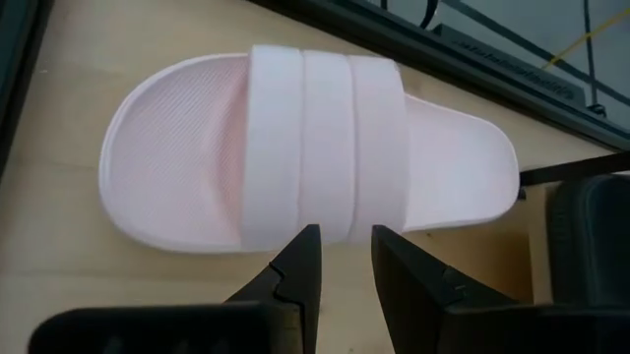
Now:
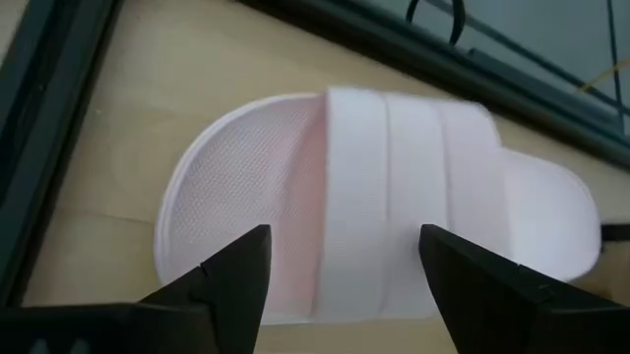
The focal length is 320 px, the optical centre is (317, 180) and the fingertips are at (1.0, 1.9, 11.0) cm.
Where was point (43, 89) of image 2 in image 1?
out of view
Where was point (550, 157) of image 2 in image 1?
[482, 115]
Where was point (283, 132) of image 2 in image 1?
[216, 88]
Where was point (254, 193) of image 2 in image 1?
[191, 143]
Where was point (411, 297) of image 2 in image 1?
[325, 229]
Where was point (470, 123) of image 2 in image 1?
[379, 76]
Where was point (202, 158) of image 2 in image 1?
[136, 112]
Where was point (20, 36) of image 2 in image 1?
out of view
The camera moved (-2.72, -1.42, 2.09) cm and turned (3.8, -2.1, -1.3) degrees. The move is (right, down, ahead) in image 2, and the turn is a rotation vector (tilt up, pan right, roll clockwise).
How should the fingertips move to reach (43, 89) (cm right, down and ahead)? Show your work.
In image 1: out of view, so can't triangulate
Estimated depth ≈ 10.6 cm
Right of the camera = (x − centre x) × depth / focal length = (43 − 317) × 10.6 / 320 = -9.1 cm
Down from the camera = (y − centre y) × depth / focal length = (89 − 180) × 10.6 / 320 = -3.0 cm
Offset = (right, down, depth) − fingertips = (-9.1, -3.0, 10.6) − (1.0, 1.9, 11.0) = (-10.1, -4.9, -0.4) cm
Would closing now pinch that exact spot? no
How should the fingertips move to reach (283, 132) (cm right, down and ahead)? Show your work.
In image 1: (216, 88)
Lens distortion: small
Without the rotation = (216, 88) rotated by (-3.8, 2.1, 1.3) degrees = (232, 109)
Shift in x = 232 − 283 = -51 px
Pixels from centre = 232 − 317 = -85 px
Depth = (focal length × move right − pixels from centre × move ahead) / shift = (320 × (-2.72) − (-85) × 2.09) / (-51) = (-870.4 − (-177.65)) / (-51) = -692.75 / (-51) = 13.6 cm
Right of the camera = (x − centre x) × depth / focal length = (283 − 317) × 13.6 / 320 = -1.4 cm
Down from the camera = (y − centre y) × depth / focal length = (132 − 180) × 13.6 / 320 = -2.0 cm
Offset = (right, down, depth) − fingertips = (-1.4, -2.0, 13.6) − (1.0, 1.9, 11.0) = (-2.4, -3.9, 2.6) cm
Would closing now pinch that exact spot? no
